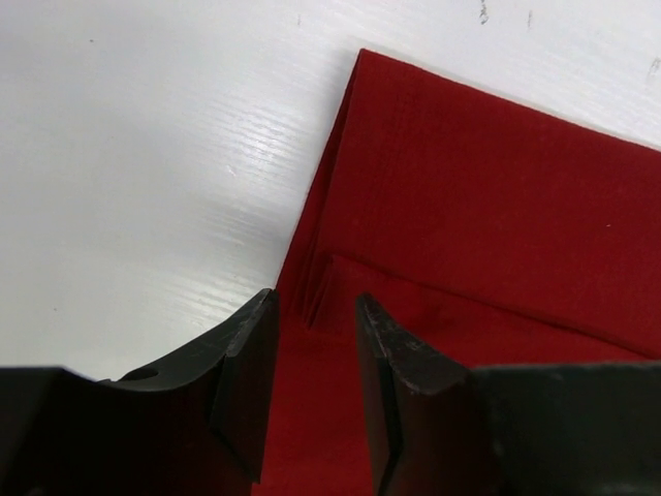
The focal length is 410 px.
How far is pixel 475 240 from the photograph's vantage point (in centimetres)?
17.6

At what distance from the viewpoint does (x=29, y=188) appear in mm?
173

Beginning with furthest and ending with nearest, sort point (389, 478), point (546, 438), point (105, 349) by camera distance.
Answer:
1. point (105, 349)
2. point (389, 478)
3. point (546, 438)

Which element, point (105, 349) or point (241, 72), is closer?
point (241, 72)

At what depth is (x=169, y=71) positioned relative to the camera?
165 mm

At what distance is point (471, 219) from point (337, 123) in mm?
70

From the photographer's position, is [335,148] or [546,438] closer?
[546,438]

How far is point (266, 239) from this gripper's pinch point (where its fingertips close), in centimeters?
4.4

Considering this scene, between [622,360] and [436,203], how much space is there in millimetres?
117

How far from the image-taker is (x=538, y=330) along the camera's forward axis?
183 millimetres

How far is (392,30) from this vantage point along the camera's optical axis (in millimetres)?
163

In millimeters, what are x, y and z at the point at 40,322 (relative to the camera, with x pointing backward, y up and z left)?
(-185, -32, 136)

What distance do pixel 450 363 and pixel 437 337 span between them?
10.4cm

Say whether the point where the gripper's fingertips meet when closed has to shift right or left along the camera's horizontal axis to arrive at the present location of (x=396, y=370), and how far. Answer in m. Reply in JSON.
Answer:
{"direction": "right", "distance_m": 0.018}

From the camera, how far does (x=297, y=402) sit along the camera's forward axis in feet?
0.633

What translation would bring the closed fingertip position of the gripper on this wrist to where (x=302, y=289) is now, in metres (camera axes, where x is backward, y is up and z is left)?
(-0.032, 0.000, 0.008)

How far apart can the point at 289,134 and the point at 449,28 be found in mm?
78

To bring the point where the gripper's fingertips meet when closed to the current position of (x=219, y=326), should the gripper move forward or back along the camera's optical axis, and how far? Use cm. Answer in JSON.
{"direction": "back", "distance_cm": 4.3}

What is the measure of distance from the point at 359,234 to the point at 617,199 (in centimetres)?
11.3

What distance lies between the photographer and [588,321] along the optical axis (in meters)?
0.184

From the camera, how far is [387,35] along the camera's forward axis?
0.163 m

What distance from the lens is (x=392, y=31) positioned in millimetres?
163

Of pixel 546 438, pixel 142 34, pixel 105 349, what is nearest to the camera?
pixel 546 438

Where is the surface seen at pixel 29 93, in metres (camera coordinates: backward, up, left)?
(-0.166, 0.066, 0.126)

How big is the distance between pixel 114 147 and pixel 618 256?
0.739 ft

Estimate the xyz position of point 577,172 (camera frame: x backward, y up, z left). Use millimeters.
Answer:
(-171, 35, -104)
